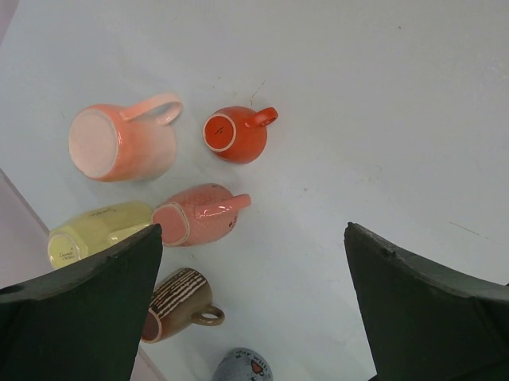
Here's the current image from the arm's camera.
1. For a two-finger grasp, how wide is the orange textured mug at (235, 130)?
Approximately 6.9cm.
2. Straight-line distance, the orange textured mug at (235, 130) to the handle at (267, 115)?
Looks like 4.2cm.
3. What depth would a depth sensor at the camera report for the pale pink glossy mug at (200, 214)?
Close to 30.3cm.
